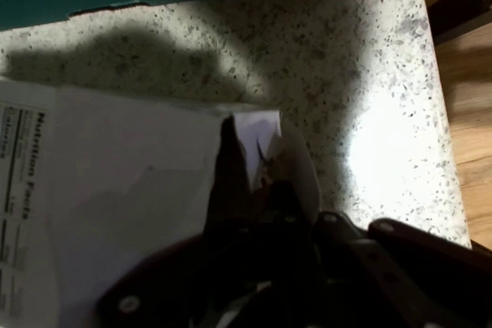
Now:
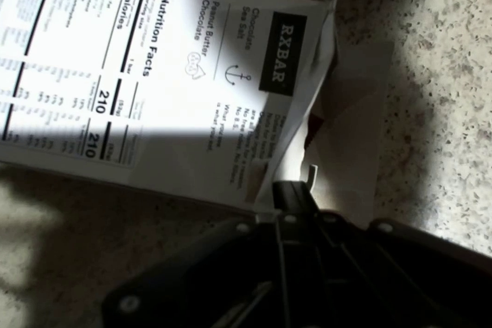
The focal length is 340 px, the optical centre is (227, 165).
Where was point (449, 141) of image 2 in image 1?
[341, 143]
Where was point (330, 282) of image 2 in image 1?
on the gripper
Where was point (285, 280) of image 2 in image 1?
on the gripper
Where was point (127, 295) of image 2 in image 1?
on the gripper
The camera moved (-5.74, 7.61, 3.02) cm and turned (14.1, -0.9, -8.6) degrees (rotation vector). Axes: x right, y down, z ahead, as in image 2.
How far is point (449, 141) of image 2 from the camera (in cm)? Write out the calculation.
Match in image 1: (341, 143)
Lens distortion: small
Corrected for the turn = (341, 143) rotated by (-14.1, 0.9, 8.6) degrees = (345, 246)
Disparity in y = 246 - 141 = 105 px
Pixels from centre = 246 - 165 = 81 px
Depth = (focal length × move down - pixels from centre × move ahead) / disparity = (340 × 7.61 - 81 × 3.02) / 105 = (2587.4 - 244.62) / 105 = 2342.78 / 105 = 22.3 cm
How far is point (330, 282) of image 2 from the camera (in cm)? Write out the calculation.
Match in image 1: it moves with the camera, so can't triangulate
Depth by eye ≈ 9.6 cm
